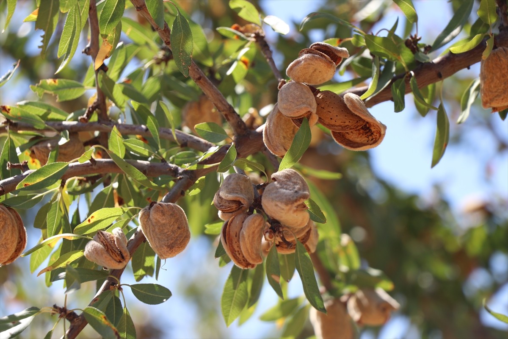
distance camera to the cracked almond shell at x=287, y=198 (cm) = 47.1
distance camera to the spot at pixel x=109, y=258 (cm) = 48.4
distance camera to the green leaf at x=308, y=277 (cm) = 52.1
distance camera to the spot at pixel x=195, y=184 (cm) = 54.5
